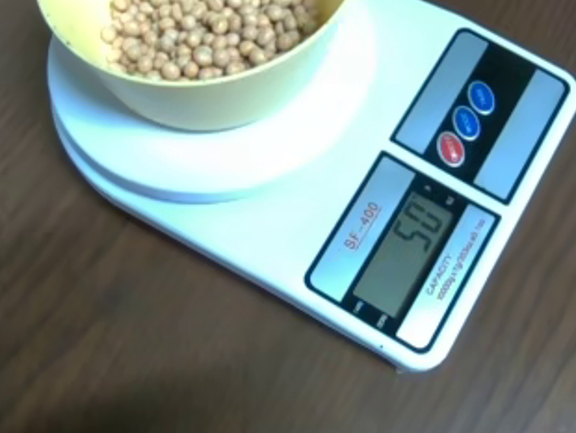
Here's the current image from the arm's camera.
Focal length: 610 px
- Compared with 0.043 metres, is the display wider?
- no
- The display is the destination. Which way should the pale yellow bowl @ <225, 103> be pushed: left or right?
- right
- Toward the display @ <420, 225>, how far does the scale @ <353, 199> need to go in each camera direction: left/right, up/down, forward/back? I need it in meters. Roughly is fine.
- right by 0.03 metres, down by 0.01 metres, back by 0.00 metres
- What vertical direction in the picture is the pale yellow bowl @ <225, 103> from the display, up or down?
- up
